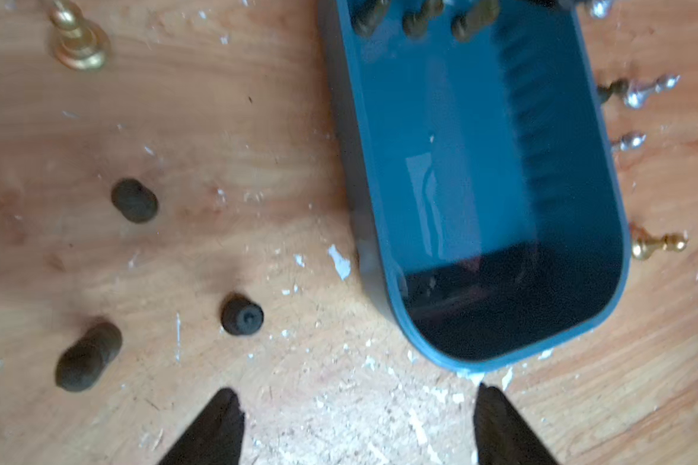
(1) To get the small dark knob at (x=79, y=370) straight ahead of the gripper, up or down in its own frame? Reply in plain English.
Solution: To aim directly at the small dark knob at (x=79, y=370), the end effector must shift, in its own frame, down.
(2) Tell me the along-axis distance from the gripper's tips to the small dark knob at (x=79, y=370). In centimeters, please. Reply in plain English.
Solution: To be level with the small dark knob at (x=79, y=370), the gripper must still advance 3.5 centimeters.
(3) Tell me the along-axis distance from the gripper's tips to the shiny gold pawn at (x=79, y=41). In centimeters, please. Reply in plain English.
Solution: To be level with the shiny gold pawn at (x=79, y=41), the gripper must still advance 13.5 centimeters.
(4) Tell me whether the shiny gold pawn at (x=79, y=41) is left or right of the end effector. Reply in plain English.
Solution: To line up with the shiny gold pawn at (x=79, y=41), the gripper must shift left.
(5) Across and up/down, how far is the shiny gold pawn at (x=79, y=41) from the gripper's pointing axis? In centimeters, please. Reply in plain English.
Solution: To center the shiny gold pawn at (x=79, y=41) on the tool axis, the gripper moves 12.9 centimeters to the left and 5.8 centimeters up.
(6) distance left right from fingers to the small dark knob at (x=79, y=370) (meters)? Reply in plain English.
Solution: The arm's lateral step to align the jaws with the small dark knob at (x=79, y=370) is 0.097 meters to the left.
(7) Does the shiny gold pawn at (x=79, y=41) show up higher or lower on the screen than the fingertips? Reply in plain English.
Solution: In the photo, the shiny gold pawn at (x=79, y=41) appears higher than the fingertips.
